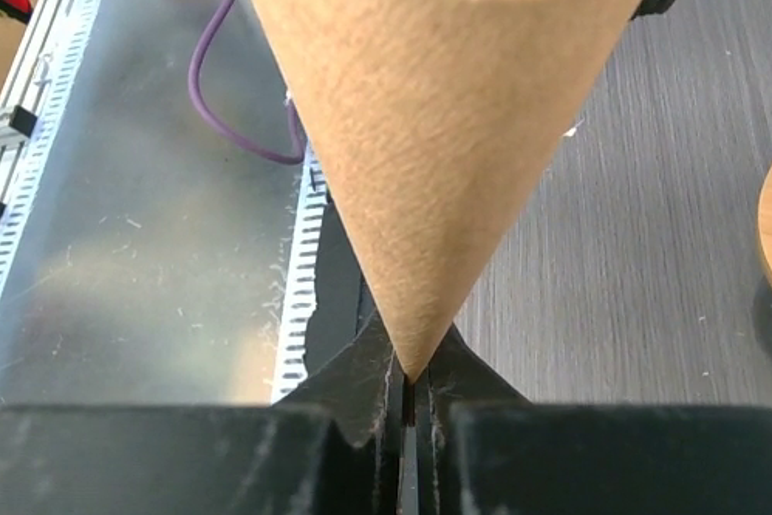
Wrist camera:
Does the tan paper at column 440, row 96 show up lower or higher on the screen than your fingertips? higher
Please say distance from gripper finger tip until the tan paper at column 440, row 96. about 3.7 in
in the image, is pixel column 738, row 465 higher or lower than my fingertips lower
